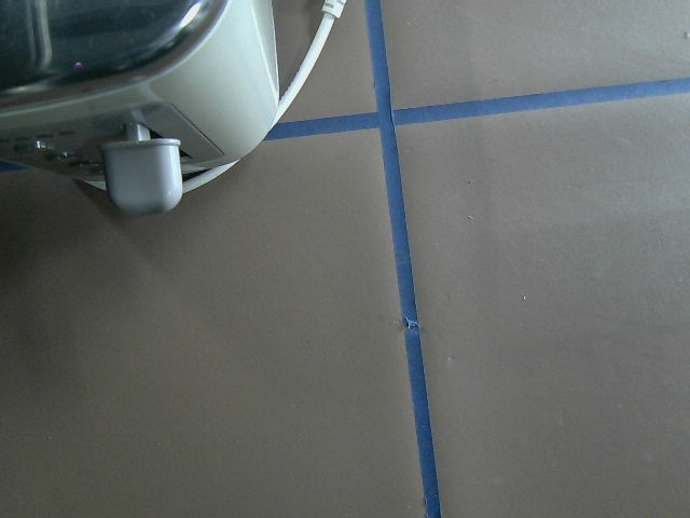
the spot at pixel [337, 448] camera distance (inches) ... 13
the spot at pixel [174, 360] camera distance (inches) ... 13
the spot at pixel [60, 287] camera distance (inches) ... 12
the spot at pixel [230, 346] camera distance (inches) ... 13
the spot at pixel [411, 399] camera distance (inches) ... 13
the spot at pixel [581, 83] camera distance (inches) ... 13
